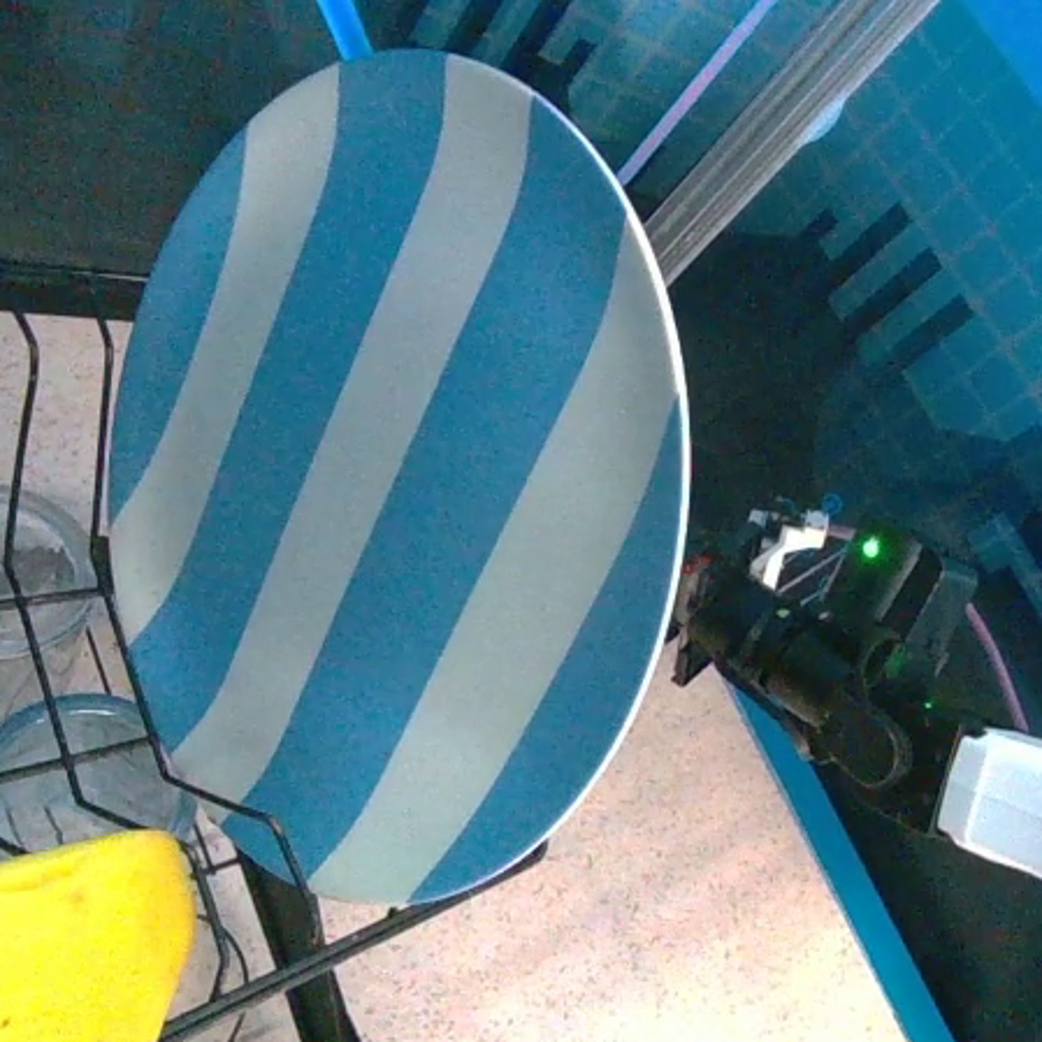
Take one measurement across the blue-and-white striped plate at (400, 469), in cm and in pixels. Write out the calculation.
True span ≈ 19.3 cm
Edges: (398, 52), (398, 901)
Apparent span = 901 − 52 = 849 px
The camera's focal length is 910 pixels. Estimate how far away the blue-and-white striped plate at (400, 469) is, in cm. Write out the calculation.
Depth = focal length × true span / apparent span = 910 × 19.3 / 849 = 20.7 cm
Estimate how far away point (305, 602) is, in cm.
23.3
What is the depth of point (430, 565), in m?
0.208
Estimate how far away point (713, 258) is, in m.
0.777
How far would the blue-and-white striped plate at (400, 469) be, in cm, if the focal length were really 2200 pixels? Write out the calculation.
Depth = focal length × true span / apparent span = 2200 × 19.3 / 849 = 50.0 cm
